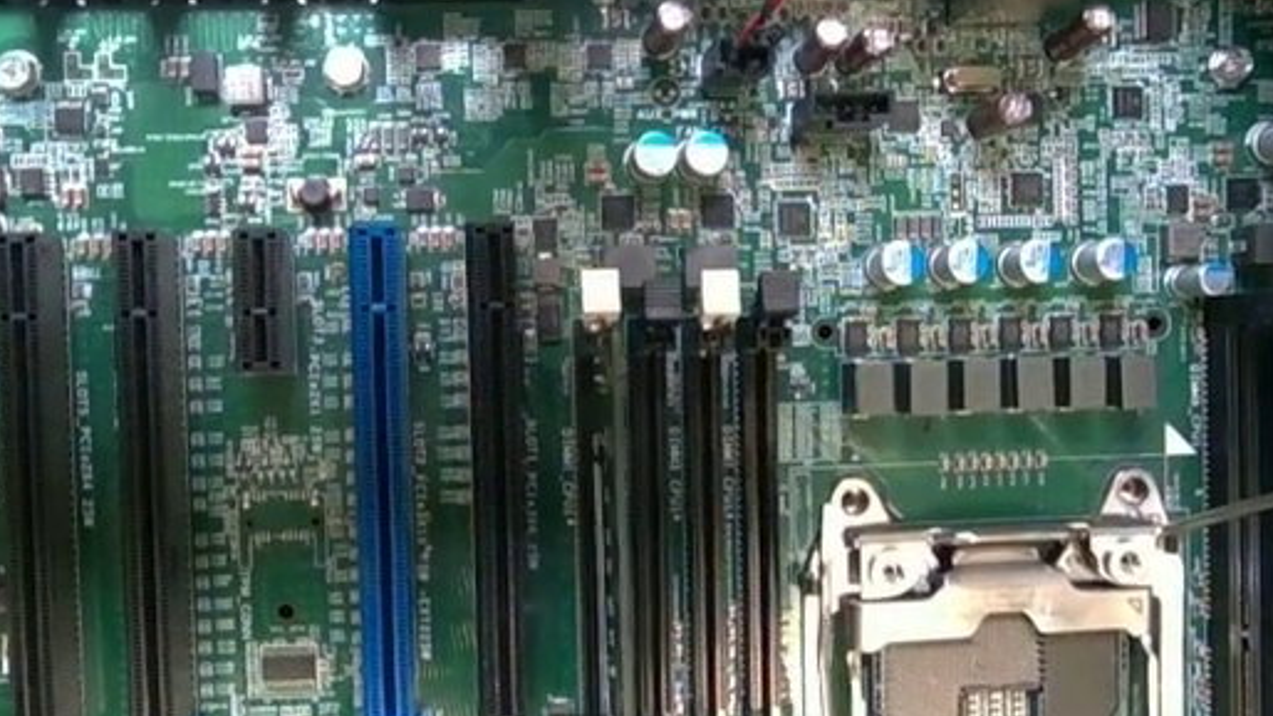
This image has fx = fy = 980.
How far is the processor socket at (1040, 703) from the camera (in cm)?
19.8
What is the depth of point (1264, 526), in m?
0.189
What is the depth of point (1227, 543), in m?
0.189
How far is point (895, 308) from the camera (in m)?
0.185
